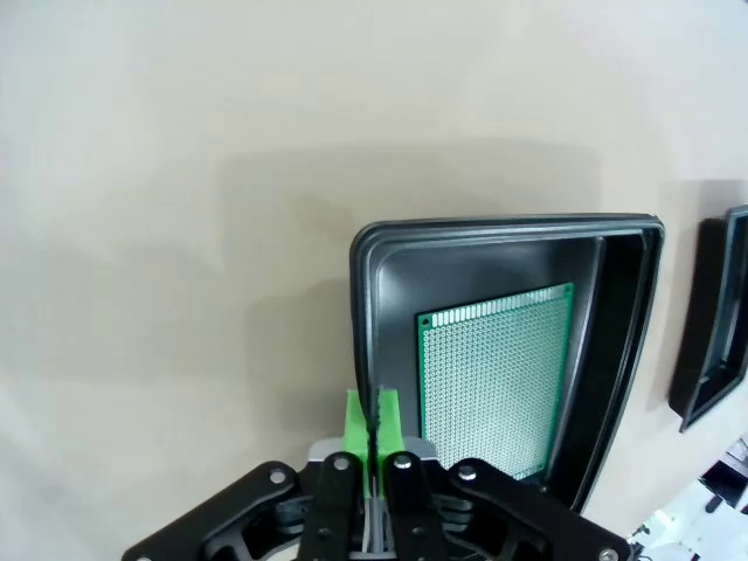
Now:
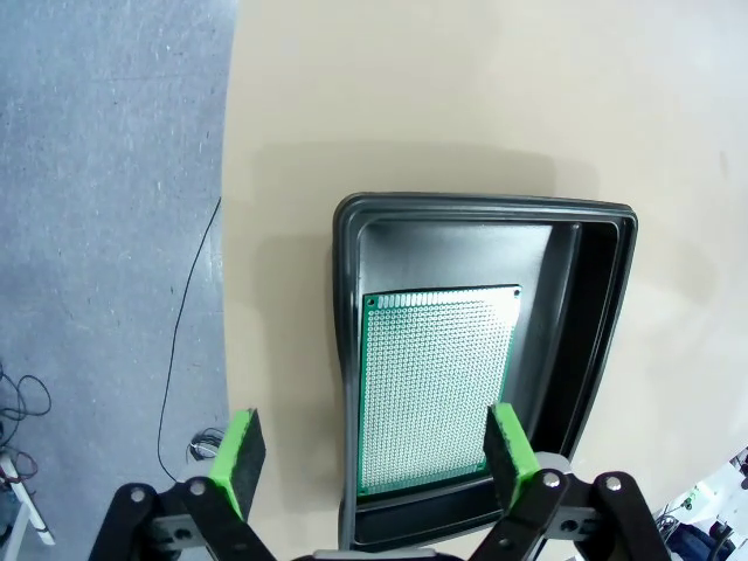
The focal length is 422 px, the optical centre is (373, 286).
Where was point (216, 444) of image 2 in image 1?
hidden
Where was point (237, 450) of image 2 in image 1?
on the gripper
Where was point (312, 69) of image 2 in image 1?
out of view
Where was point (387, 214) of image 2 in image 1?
moved
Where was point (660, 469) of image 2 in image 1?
out of view
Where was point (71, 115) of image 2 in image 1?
out of view
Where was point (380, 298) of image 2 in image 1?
moved
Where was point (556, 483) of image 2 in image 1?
on the gripper
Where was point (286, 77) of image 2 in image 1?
out of view
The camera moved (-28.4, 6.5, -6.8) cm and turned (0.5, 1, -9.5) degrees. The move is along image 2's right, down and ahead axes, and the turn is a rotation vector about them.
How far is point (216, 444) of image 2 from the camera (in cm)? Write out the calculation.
In image 1: hidden, so can't triangulate
Depth by eye ≈ 118.9 cm
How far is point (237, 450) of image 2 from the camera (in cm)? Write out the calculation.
In image 1: it moves with the camera, so can't triangulate
Depth by eye ≈ 11.0 cm
